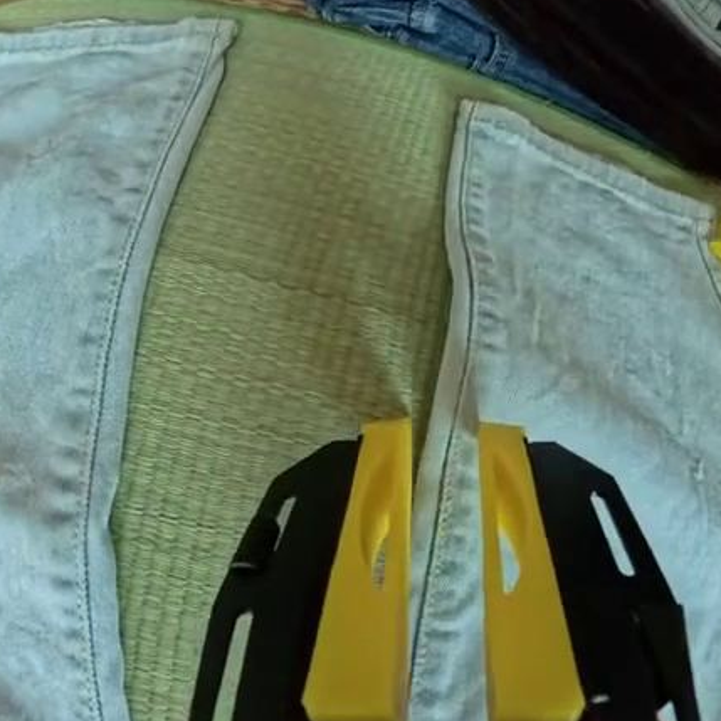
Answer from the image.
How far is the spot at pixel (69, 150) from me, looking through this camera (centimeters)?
approximately 21.1 cm

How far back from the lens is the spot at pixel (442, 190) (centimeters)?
approximately 24.2 cm

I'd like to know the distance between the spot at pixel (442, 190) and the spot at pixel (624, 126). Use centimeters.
approximately 17.6 cm

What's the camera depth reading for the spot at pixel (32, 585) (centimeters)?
approximately 13.5 cm

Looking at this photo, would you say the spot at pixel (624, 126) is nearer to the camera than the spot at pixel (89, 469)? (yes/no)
no

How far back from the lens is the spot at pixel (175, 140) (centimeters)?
approximately 22.2 cm

